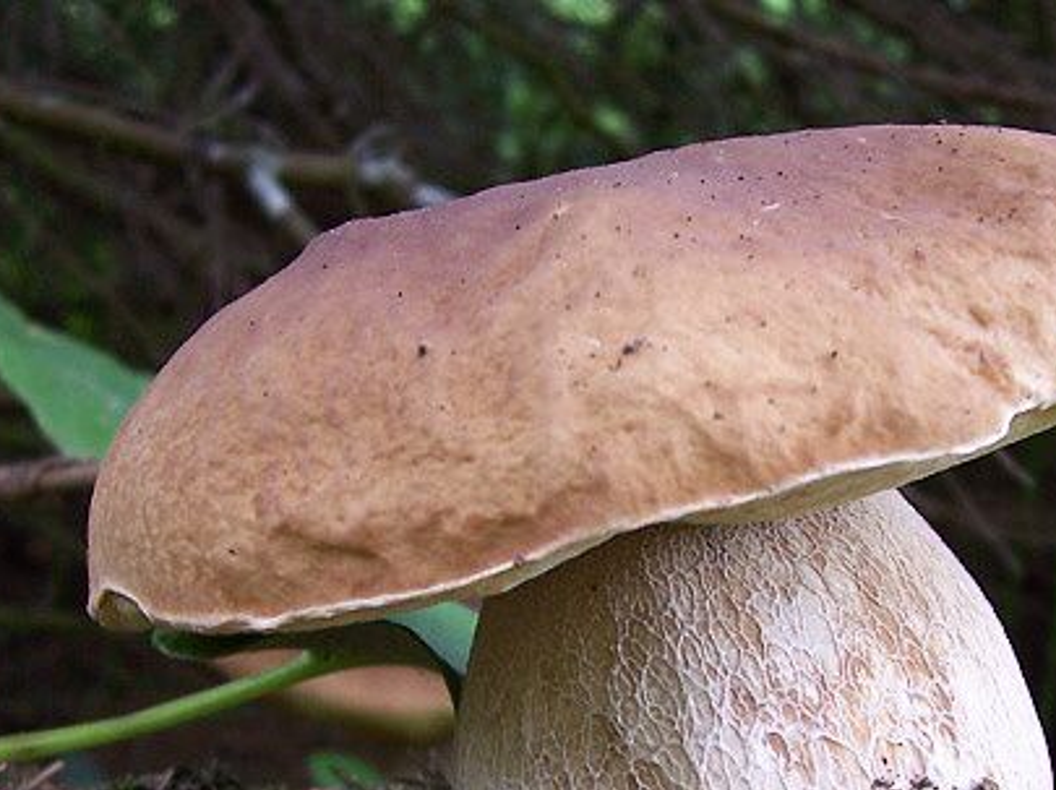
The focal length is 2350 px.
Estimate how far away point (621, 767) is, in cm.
27.5
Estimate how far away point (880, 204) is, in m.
0.258
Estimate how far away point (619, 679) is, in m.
0.276
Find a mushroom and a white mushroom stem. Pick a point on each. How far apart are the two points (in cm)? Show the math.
Mushroom: pixel (684, 491), depth ~ 23.7 cm
White mushroom stem: pixel (731, 723), depth ~ 27.3 cm
Offset in the image plane ~ 2.6 cm
Depth offset = 27.3 - 23.7 = 3.6 cm
Distance = sqrt(offset in the image plane**2 + depth offset**2) = sqrt(2.6**2 + 3.6**2) = 4.4 cm
